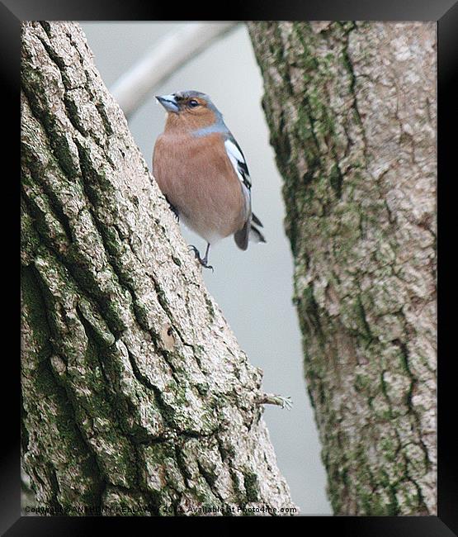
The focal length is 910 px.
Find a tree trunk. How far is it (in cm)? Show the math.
Pixel: (120, 320)
Opposite edges: (35, 22), (177, 511)
Size in the image = √((177 − 35)² + (511 − 22)²) = 509 px
Actual size ≈ 35.0 cm
Distance from the camera = focal length × actual size ÷ size in the image = 910 × 35.0 ÷ 509 = 62.6 cm
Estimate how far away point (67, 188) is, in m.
0.610
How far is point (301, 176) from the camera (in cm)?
72.2
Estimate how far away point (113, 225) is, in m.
0.617
